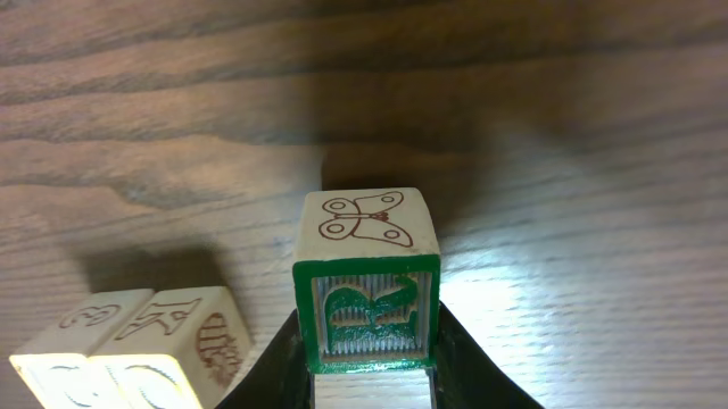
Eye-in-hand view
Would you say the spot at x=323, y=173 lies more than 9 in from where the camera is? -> no
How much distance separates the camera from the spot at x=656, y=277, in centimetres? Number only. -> 9.4
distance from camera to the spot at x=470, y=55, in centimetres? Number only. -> 8.2
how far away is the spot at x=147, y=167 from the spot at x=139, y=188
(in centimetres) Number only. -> 0.8
